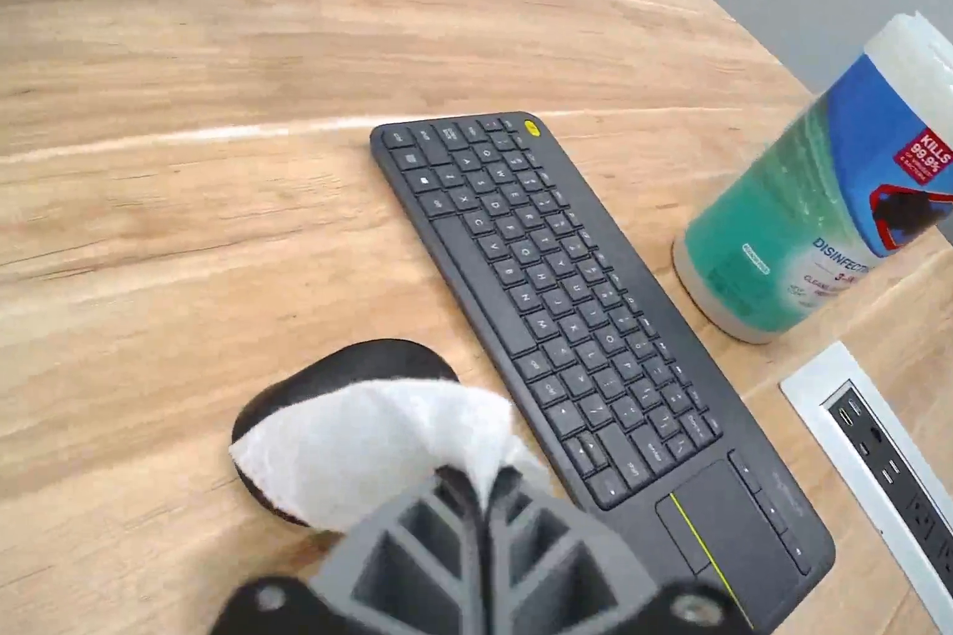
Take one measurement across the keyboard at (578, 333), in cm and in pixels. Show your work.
Actual span ≈ 34.5 cm
Endpoints: (437, 120), (774, 627)
Span in pixels = √((774 - 437)² + (627 - 120)²) = 609 px
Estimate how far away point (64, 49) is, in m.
0.31
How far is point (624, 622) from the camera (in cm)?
7.0
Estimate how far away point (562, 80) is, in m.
0.53
